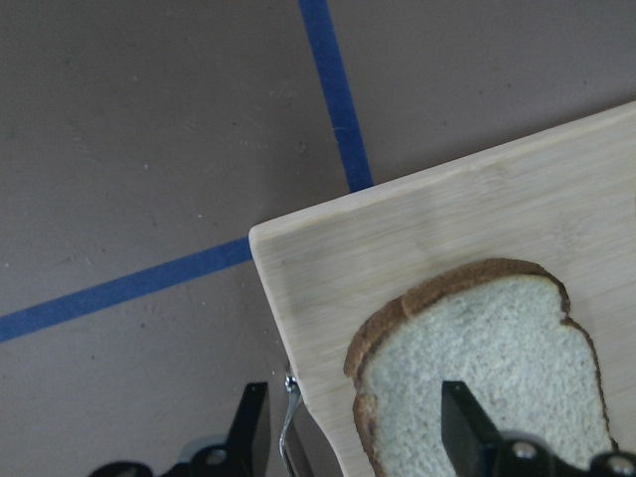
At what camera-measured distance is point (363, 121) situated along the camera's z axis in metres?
0.176

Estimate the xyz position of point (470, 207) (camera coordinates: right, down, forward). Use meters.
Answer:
(0.058, -0.012, 0.178)

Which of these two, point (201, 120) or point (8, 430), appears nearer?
point (201, 120)

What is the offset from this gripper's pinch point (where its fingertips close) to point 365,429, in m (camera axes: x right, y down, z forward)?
(0.006, 0.019, 0.025)

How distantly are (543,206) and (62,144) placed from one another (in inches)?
7.13

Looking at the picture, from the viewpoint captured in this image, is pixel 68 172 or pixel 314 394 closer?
pixel 68 172

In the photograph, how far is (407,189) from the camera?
0.566 ft

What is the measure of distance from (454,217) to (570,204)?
49 millimetres

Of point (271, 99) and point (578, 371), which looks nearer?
point (271, 99)

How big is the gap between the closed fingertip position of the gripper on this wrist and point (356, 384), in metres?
0.016

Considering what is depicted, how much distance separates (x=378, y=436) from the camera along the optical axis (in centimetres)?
18.5

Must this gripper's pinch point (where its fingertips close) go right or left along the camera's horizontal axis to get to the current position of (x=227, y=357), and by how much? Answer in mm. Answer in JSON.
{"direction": "left", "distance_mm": 51}

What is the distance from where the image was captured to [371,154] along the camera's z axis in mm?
180

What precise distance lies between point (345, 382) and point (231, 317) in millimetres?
54

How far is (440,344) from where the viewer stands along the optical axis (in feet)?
0.589

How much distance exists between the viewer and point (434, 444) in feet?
0.636

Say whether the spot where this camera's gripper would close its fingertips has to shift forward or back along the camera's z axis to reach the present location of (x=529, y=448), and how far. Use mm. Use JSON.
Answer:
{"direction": "back", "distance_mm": 52}

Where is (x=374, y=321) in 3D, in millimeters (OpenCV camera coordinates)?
(21, 32, 181)

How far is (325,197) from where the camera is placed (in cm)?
18.2

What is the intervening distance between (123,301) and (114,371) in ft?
0.102

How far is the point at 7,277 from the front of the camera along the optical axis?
172mm

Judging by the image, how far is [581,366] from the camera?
194 mm

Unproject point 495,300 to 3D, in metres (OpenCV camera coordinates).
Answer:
(0.067, 0.024, 0.177)

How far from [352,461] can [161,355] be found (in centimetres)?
9.5

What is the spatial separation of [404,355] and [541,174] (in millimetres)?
87
